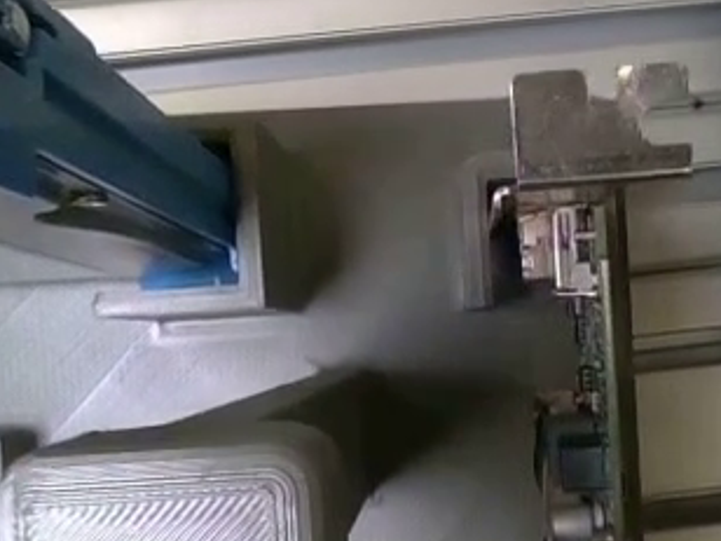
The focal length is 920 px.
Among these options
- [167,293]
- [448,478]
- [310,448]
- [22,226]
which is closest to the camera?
[310,448]

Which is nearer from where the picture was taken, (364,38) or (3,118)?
(3,118)

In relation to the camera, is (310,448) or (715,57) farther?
(715,57)

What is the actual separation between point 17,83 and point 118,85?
0.033 m

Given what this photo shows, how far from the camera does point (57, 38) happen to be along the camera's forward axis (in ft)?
0.370

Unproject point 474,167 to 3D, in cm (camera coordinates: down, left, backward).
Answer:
(-2.0, -2.2, -17.8)

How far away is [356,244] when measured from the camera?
0.221m

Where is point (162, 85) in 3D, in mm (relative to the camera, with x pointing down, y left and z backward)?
(-44, 46, -235)

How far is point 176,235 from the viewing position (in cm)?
16.6

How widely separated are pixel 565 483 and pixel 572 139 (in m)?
0.069

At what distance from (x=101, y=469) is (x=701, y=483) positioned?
0.561 feet

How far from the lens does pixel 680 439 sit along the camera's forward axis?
0.699ft

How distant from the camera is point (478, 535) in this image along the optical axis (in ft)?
0.698

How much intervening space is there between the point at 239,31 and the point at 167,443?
16.7 centimetres

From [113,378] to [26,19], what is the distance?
131 mm

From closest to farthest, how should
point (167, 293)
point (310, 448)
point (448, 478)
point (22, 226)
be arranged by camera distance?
point (310, 448) < point (22, 226) < point (167, 293) < point (448, 478)

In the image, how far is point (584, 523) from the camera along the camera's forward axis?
0.467ft

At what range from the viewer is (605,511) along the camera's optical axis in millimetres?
139

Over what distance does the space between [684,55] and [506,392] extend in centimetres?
9.2

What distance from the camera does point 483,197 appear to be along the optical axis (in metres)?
0.177

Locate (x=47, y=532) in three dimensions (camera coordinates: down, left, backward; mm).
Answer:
(22, 26, -80)

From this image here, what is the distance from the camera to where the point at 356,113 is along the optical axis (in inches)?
8.83

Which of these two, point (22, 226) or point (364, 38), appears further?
point (364, 38)
